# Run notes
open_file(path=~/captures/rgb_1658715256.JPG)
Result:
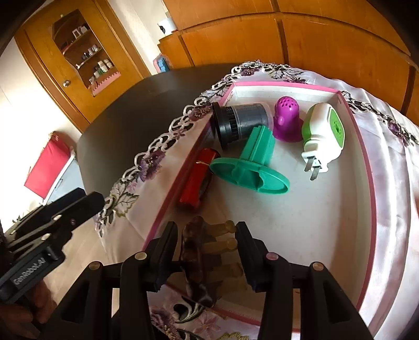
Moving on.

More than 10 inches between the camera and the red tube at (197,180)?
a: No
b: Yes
a: No
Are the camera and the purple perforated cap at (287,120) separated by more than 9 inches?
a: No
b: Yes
a: No
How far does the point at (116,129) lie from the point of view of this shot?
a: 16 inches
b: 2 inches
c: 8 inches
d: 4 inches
a: 16 inches
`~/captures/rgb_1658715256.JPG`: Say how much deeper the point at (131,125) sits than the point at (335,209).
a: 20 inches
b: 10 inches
b: 10 inches
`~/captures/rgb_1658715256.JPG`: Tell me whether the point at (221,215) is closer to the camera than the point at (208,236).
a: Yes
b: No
b: No
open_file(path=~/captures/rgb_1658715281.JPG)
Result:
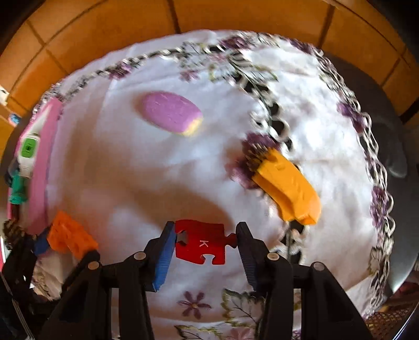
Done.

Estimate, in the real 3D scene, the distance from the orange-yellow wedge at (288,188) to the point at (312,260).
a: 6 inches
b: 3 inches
b: 3 inches
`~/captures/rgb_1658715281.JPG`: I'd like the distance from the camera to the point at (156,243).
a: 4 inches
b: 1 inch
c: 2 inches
a: 4 inches
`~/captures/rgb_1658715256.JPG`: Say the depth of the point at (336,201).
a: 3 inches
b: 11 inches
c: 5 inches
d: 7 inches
c: 5 inches
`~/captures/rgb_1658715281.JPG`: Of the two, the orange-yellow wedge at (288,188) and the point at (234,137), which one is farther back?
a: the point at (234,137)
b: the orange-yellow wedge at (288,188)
a: the point at (234,137)
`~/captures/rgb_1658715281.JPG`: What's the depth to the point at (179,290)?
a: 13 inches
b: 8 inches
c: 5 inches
c: 5 inches
